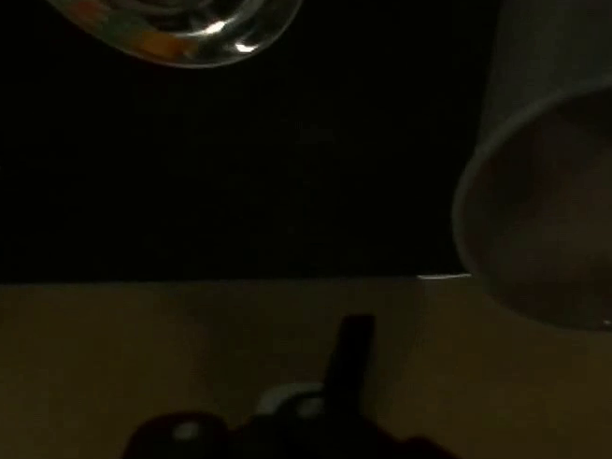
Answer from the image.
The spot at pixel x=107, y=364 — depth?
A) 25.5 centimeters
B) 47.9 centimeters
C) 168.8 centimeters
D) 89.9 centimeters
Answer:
B
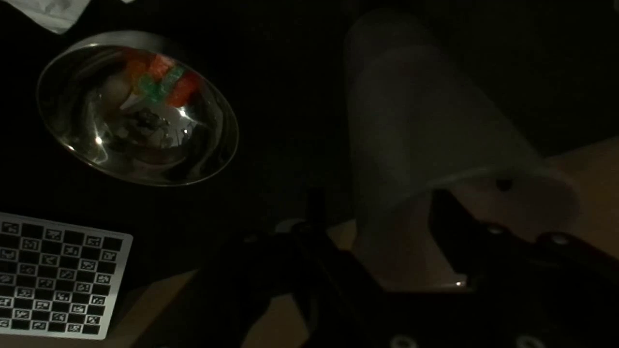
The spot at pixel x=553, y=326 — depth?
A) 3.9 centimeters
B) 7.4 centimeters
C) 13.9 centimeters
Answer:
B
